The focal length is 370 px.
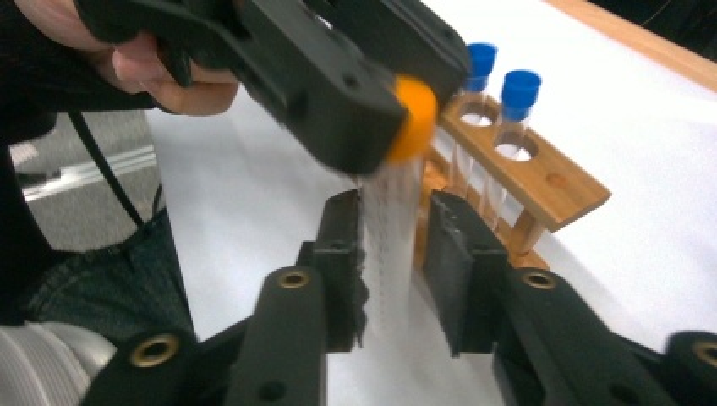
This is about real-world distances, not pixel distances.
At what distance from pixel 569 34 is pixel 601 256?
310 mm

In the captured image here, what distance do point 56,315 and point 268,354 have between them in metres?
0.298

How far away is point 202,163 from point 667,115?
0.416m

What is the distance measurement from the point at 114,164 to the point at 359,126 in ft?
4.503

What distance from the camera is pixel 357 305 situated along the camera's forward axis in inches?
3.07

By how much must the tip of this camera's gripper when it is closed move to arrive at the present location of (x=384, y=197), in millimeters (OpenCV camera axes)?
(-3, -8, -32)

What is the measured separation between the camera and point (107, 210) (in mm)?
1069

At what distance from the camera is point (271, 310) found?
61 millimetres

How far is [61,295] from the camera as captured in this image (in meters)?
0.269

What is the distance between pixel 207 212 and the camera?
270 mm

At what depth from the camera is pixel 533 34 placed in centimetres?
43.0

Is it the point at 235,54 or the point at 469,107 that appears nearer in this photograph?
the point at 235,54

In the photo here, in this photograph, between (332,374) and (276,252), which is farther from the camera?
(276,252)

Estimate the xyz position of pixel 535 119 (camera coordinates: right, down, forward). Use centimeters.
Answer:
(16.2, -7.6, 33.4)

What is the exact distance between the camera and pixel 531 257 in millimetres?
226

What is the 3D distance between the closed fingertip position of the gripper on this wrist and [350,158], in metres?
0.043

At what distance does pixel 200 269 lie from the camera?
0.790 ft

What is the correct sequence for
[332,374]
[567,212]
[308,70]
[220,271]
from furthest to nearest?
[220,271]
[332,374]
[567,212]
[308,70]

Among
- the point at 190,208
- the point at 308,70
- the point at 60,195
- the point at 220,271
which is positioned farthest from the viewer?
the point at 60,195

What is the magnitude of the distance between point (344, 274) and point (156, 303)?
0.262 m

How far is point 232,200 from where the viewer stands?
27.7cm

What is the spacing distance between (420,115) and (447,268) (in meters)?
0.034

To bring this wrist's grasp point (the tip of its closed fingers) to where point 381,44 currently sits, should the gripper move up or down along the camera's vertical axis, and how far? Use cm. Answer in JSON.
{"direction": "up", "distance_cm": 4.6}

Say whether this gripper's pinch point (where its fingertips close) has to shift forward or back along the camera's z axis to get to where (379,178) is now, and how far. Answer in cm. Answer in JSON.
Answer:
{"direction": "back", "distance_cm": 3.5}

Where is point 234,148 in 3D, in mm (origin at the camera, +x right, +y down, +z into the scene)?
(-105, -46, 313)

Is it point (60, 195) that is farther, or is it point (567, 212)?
point (60, 195)

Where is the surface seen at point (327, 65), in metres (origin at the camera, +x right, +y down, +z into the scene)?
(-0.006, -0.025, 0.066)
